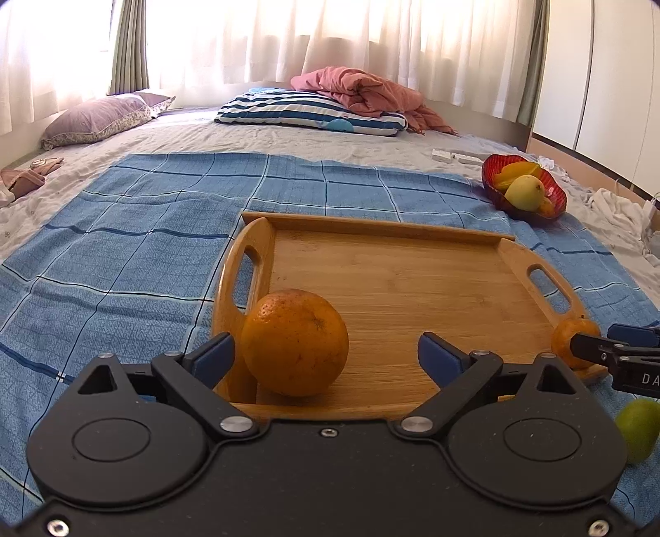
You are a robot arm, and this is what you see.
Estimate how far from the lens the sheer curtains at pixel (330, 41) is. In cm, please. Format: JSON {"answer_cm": 127.6}
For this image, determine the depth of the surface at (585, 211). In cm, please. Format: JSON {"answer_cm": 66.5}
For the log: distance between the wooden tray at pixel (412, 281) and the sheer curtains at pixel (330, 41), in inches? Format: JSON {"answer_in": 58.6}
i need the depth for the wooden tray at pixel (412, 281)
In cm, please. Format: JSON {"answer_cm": 30.6}
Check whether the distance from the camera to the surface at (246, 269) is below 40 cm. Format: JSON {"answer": true}
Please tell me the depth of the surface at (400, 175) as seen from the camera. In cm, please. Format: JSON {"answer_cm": 58.5}
